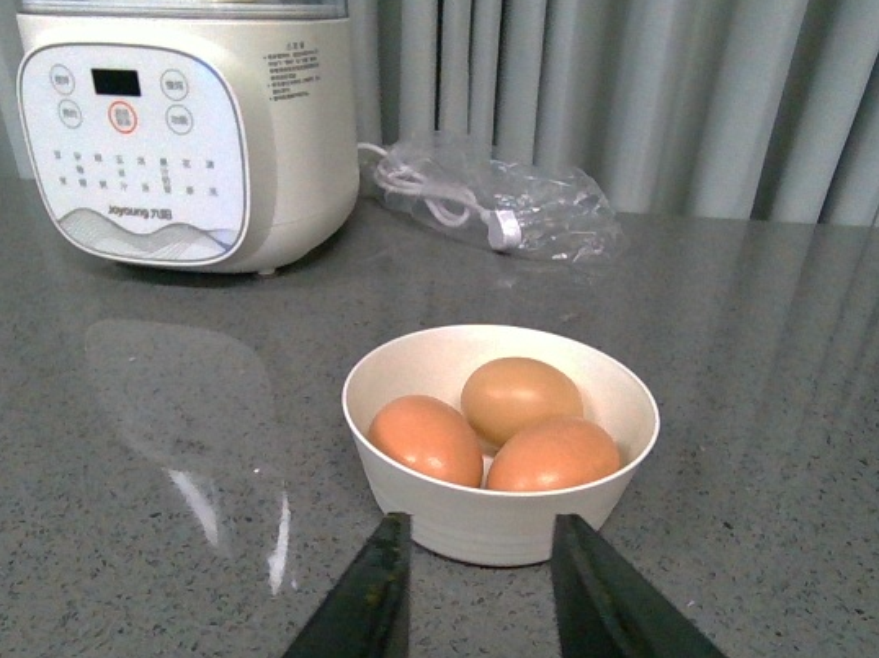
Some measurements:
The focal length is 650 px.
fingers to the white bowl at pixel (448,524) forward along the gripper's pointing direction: 9.3 cm
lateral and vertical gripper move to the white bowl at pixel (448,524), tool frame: 0.3 cm right; 8.3 cm down
